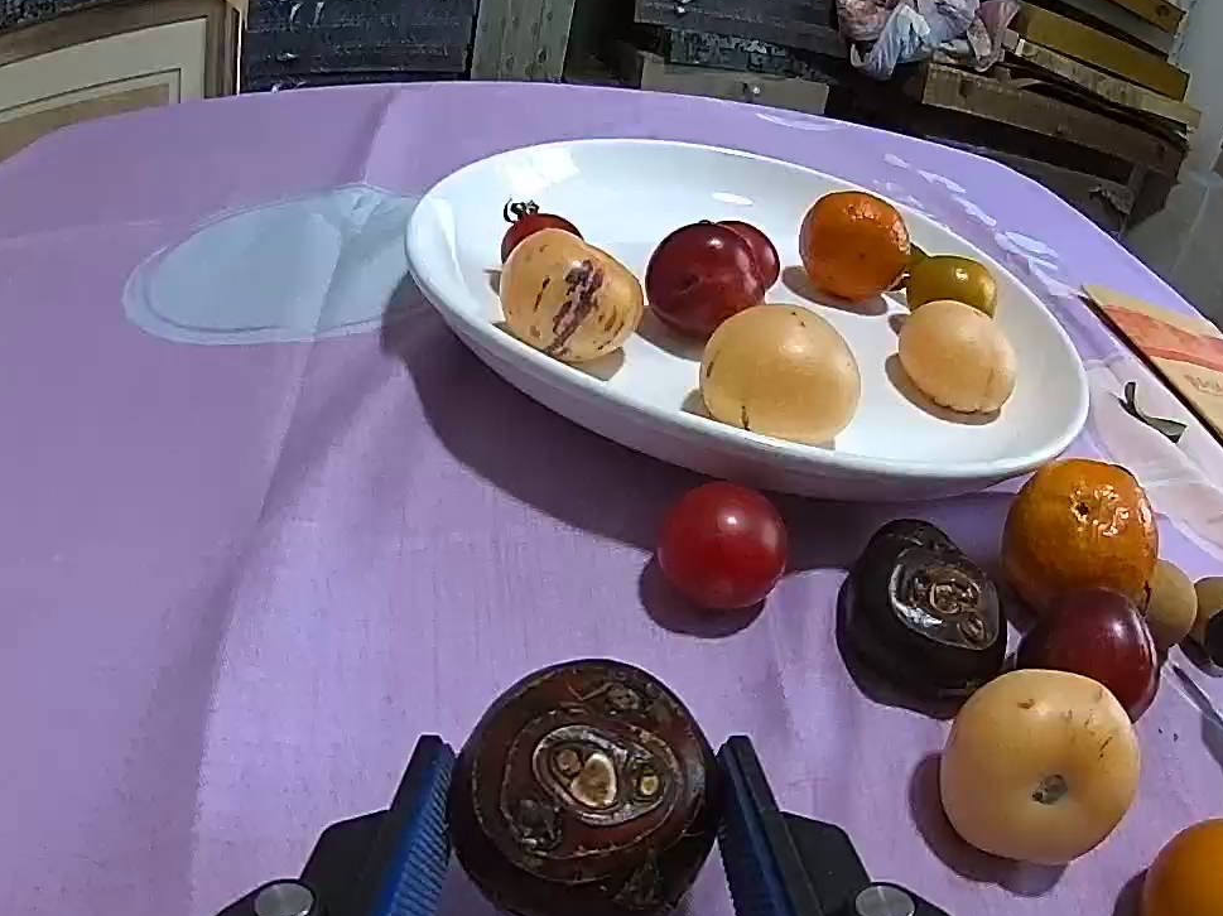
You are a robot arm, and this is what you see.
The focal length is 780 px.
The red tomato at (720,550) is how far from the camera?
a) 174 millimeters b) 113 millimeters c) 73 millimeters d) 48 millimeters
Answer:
a
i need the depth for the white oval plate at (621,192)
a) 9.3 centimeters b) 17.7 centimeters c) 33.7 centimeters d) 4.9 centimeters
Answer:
c
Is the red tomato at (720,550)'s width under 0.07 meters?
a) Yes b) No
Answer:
a
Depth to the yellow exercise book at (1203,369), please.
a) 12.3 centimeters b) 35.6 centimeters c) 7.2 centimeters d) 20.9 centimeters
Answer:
b
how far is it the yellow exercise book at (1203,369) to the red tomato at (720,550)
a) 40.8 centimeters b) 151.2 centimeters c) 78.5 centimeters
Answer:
a
